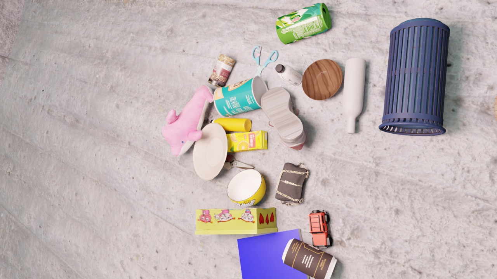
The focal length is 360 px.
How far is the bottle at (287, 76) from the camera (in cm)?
102.4
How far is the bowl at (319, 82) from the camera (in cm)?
100.7
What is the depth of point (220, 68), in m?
1.173
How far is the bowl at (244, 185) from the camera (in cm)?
106.0
